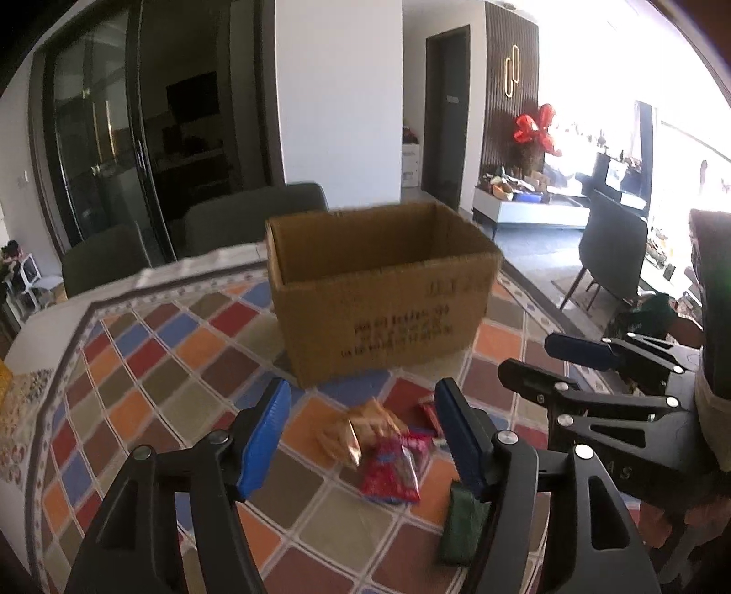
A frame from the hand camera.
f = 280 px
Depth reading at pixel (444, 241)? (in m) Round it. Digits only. 0.37
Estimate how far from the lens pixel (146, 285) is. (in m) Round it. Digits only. 0.50
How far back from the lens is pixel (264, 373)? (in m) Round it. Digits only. 0.33
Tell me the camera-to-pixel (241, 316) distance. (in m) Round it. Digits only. 0.42
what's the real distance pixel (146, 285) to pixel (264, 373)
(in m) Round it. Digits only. 0.43
